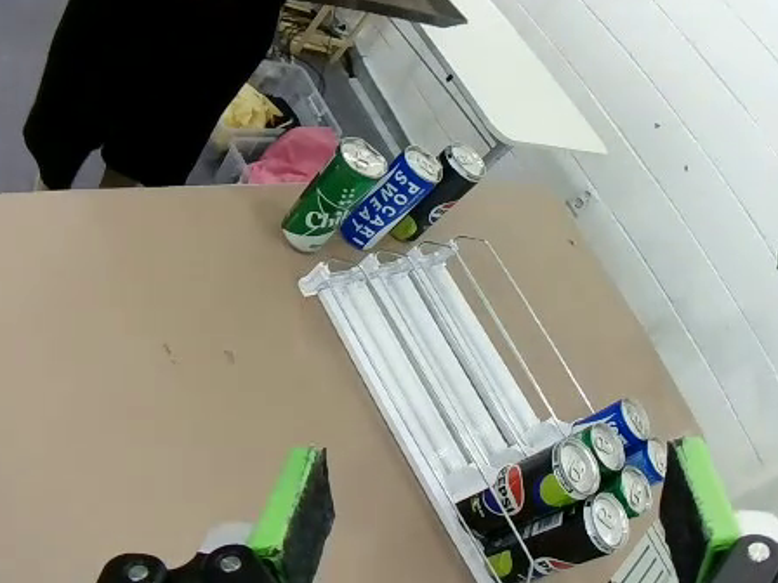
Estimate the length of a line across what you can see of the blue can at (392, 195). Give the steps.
Real span ≈ 13.9 cm
Edges: (347, 241), (432, 156)
Apparent span = √((432 - 347)² + (241 - 156)²) = 120 px
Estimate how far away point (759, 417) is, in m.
1.737
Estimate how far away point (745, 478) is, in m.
1.760
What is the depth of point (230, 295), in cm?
57.3
